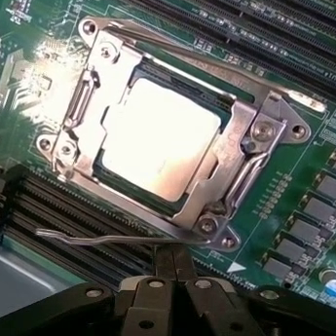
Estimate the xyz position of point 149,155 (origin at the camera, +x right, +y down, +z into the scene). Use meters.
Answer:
(-0.008, -0.005, 0.161)

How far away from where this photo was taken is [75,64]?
163 millimetres

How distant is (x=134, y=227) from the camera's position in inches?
7.12

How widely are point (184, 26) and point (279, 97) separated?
0.046 metres

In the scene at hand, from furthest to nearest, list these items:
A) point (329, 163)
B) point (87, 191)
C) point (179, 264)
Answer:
point (87, 191)
point (329, 163)
point (179, 264)

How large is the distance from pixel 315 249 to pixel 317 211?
0.78 inches

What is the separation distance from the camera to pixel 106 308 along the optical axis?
101 mm

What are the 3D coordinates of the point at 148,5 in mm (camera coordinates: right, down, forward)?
(-8, -64, 149)

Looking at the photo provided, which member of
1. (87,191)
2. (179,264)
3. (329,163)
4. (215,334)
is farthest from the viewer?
(87,191)

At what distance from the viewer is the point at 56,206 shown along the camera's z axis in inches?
7.21

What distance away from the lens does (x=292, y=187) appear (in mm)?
162

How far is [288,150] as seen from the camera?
0.158 metres

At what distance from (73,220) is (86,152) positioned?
0.121 feet

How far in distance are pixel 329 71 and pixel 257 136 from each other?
35 mm

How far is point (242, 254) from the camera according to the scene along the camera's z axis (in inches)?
6.89

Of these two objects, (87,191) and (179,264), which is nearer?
(179,264)

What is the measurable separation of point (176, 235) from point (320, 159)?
0.069 m

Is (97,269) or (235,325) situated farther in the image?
(97,269)

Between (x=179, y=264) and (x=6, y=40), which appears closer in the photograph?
(x=179, y=264)

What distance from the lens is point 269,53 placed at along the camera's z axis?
0.483 feet

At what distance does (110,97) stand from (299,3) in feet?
0.260

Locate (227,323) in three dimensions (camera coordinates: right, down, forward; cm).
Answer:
(1.3, 3.5, 8.8)

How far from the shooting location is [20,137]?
0.584 ft
